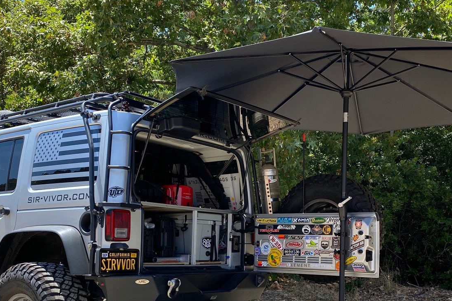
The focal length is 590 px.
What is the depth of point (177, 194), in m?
5.488
